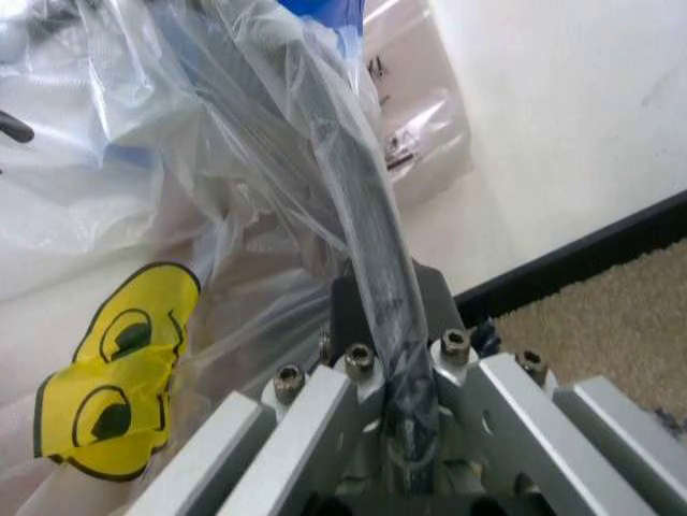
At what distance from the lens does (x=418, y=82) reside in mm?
319

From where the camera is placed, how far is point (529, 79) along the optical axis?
33.5 cm

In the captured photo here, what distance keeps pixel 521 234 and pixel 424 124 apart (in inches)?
6.94

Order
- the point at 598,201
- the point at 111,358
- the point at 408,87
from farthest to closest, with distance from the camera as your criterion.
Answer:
the point at 598,201 > the point at 408,87 > the point at 111,358

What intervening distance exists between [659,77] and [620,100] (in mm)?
31

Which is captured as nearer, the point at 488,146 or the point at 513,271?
the point at 488,146

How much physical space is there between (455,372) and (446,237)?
35.4cm

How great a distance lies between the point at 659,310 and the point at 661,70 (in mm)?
186

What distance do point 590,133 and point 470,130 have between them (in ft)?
0.401

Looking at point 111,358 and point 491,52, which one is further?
point 491,52

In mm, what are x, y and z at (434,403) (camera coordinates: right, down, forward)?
(25, 28, 92)

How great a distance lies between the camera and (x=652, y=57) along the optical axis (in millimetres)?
319

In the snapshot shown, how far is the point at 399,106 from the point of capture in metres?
0.336

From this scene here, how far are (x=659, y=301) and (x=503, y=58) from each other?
0.268m

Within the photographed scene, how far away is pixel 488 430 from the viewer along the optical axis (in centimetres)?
7.9

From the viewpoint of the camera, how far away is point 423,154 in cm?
34.9

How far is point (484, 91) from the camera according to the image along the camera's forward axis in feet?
1.129

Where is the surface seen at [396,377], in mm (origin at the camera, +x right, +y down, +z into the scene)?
(15, 23, 92)

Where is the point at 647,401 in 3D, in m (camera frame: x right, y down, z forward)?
(0.302, 0.105, 0.338)

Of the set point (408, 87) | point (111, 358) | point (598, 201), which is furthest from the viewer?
point (598, 201)

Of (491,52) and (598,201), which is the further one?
(598,201)

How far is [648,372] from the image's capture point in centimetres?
35.0

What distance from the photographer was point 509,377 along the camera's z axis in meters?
0.076
